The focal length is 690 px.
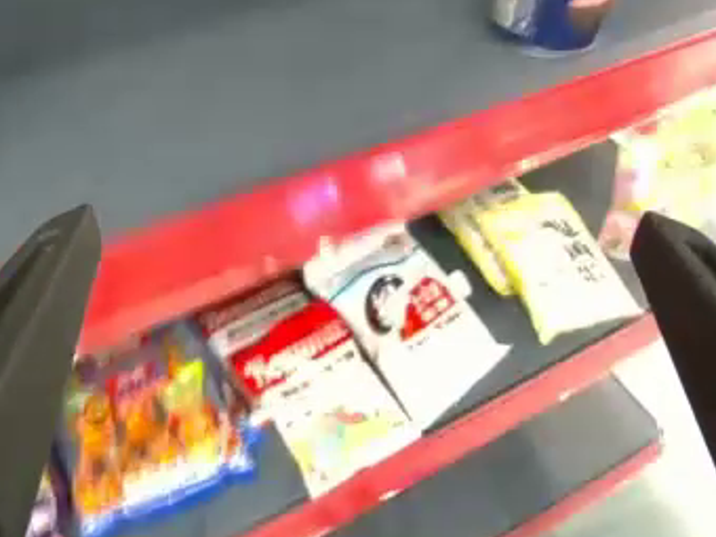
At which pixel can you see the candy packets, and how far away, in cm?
[405,316], 73.9 cm

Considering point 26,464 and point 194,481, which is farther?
point 194,481

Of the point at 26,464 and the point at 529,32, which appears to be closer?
the point at 26,464

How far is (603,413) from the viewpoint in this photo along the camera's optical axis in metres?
1.192

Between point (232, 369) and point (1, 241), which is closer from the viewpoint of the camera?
point (1, 241)

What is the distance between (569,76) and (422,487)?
2.674ft

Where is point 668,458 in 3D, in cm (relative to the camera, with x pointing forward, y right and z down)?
(129.8, 57.6, 35.2)

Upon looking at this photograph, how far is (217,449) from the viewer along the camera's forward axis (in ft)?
2.104

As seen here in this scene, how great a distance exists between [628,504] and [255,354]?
2.848 feet

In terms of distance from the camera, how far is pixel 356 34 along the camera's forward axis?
40.5 cm

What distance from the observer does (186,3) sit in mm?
428

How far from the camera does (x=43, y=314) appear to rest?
0.096m

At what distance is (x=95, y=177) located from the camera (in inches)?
12.50

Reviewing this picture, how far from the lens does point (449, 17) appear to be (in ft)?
1.373

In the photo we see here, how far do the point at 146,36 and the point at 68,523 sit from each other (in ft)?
1.454

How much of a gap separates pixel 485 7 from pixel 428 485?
31.88 inches

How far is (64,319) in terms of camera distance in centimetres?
10.5

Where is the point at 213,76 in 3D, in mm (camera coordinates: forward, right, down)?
(374, -79, -106)
